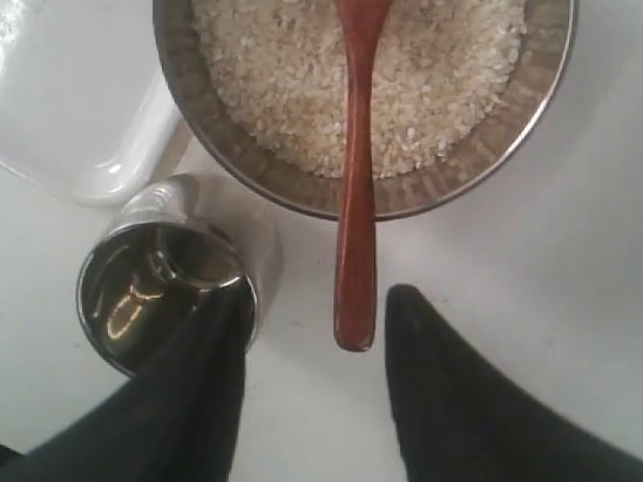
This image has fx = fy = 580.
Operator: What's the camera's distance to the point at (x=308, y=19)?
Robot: Roughly 8.3 in.
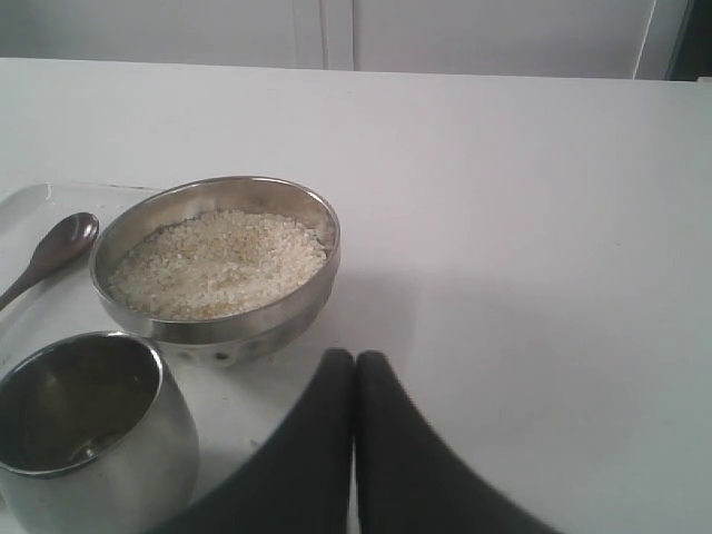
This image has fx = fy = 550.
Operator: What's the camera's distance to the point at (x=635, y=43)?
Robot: Roughly 36.6 in.
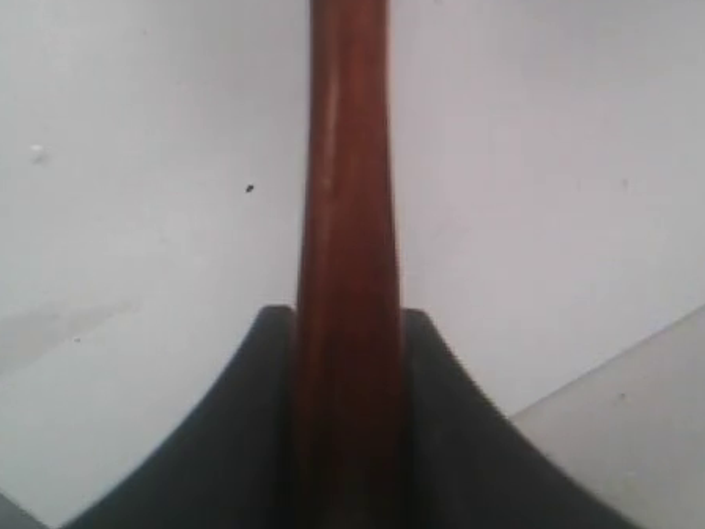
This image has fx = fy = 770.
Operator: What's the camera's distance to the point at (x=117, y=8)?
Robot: Roughly 8.0 in.
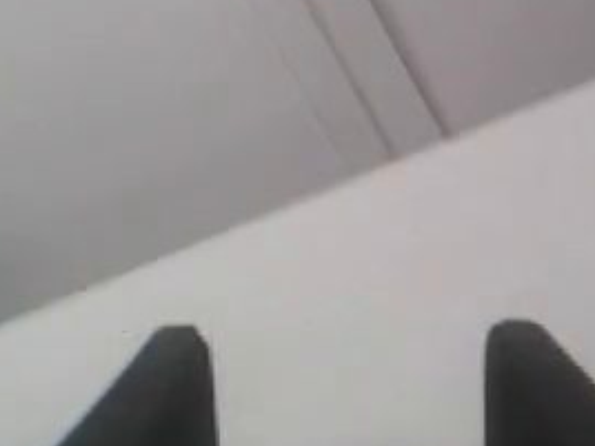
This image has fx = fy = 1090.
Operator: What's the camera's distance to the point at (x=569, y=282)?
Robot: Roughly 23.1 in.
